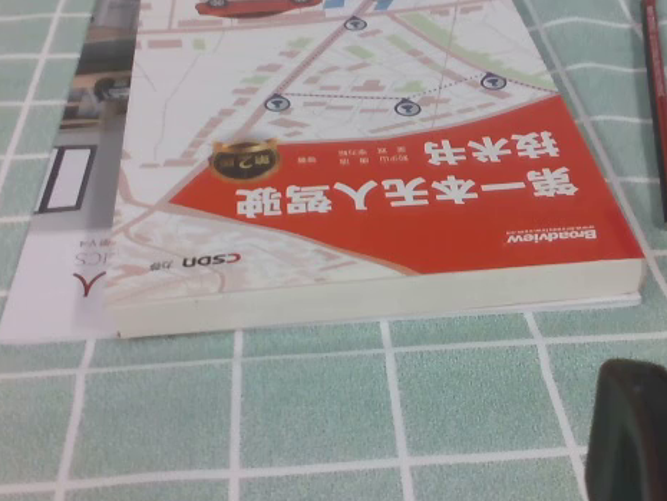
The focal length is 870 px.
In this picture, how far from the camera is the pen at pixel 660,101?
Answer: 37.9cm.
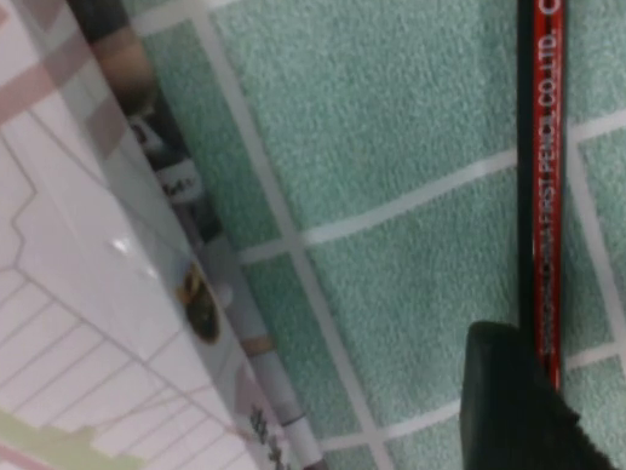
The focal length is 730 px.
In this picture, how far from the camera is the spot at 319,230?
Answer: 12.3cm.
